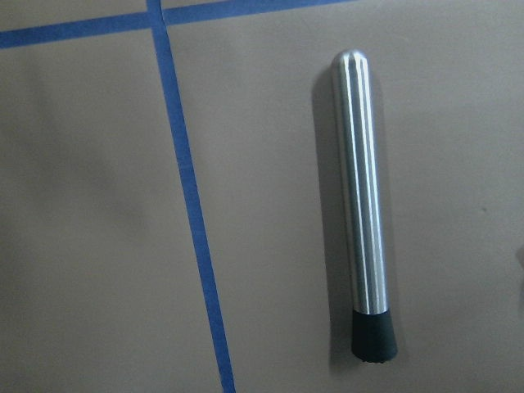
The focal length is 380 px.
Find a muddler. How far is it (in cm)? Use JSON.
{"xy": [360, 205], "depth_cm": 24.9}
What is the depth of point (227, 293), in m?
0.271
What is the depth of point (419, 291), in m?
0.285
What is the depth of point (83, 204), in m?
0.251
